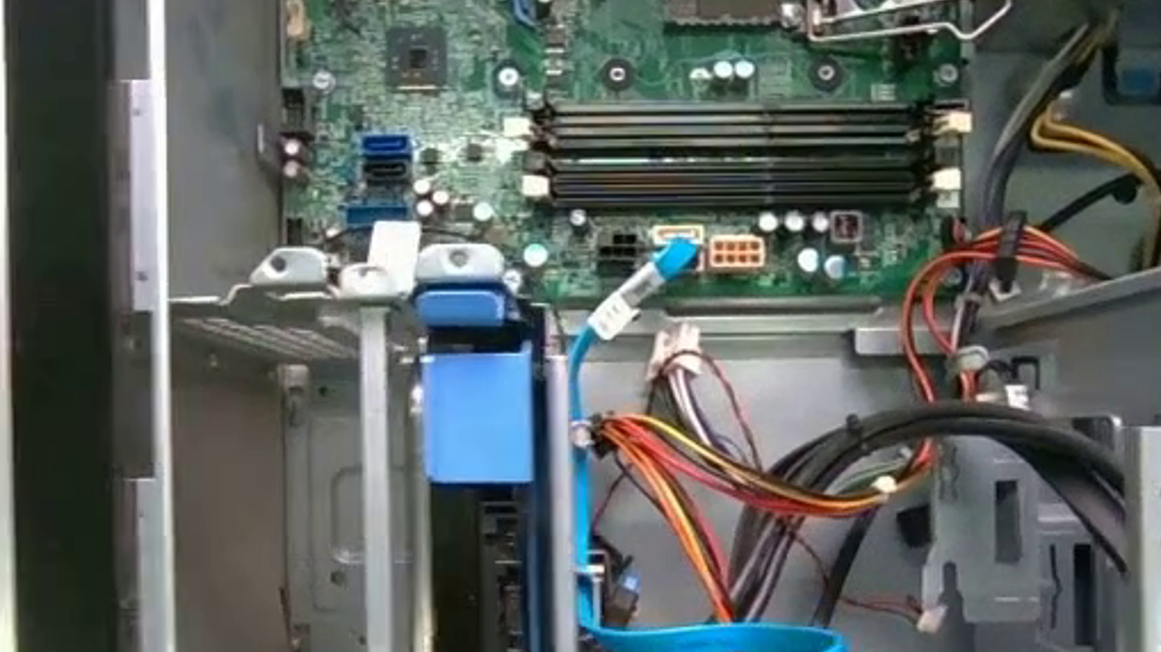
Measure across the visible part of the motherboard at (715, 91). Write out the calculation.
True size ≈ 24.1 cm
Edge pixels: (283, 91), (959, 91)
Size in pixels = 959 - 283 = 676 px
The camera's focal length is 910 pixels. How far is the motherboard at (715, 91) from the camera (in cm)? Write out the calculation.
Depth = focal length * true size / size in pixels = 910 * 24.1 / 676 = 32.4 cm
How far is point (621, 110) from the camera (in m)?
0.320
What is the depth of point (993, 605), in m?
0.284
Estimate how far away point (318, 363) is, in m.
0.334
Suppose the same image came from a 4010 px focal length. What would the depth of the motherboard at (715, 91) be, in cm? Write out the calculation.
Depth = focal length * true size / size in pixels = 4010 * 24.1 / 676 = 143.0 cm
